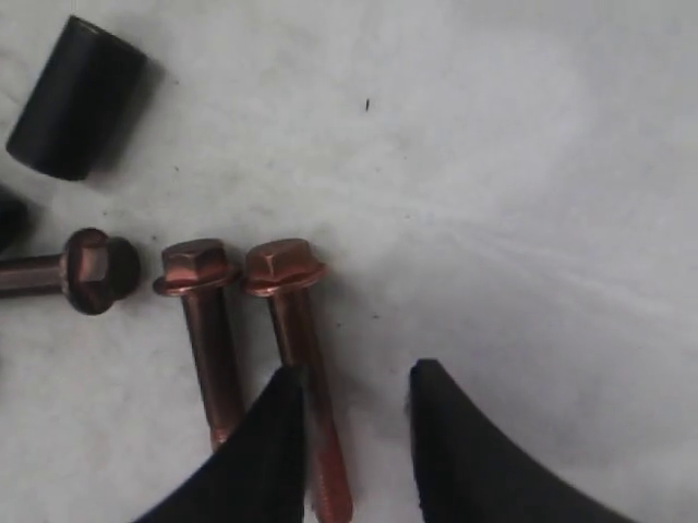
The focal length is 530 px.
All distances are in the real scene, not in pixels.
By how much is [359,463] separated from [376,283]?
45mm

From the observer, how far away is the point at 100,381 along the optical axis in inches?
5.11

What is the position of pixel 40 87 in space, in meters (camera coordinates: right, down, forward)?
(-0.060, -0.029, 0.104)

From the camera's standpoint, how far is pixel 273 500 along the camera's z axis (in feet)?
0.258

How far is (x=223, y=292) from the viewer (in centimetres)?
11.9

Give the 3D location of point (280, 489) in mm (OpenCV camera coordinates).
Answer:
(-11, 40, 85)

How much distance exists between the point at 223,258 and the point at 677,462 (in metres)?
0.118

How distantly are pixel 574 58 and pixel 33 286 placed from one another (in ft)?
0.411

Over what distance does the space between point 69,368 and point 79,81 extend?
6.9cm

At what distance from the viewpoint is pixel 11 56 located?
11.8cm

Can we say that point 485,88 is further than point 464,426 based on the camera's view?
Yes

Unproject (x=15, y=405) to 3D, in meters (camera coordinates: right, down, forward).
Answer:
(-0.082, 0.041, 0.131)

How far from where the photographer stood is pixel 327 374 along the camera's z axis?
0.128 m

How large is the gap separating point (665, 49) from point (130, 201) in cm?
12.2

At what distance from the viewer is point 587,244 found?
122 millimetres

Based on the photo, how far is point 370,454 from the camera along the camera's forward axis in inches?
5.18

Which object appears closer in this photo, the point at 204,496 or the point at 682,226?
the point at 204,496

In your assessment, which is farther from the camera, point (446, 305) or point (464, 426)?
point (446, 305)

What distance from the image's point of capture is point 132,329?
0.128 meters

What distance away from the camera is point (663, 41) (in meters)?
0.114

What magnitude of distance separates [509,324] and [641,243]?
0.034 meters
